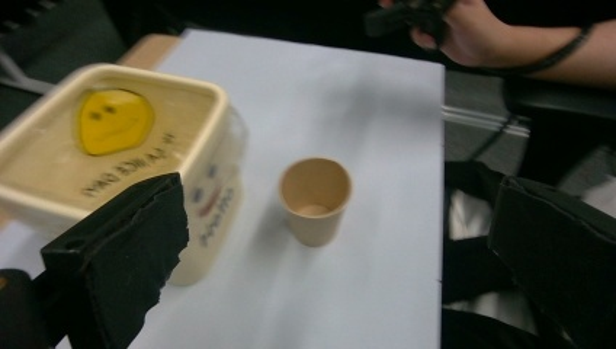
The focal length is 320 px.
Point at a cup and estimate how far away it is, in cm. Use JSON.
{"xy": [315, 181], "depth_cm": 35.2}
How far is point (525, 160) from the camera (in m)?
0.507
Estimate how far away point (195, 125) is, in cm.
34.0
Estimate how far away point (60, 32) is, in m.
1.842
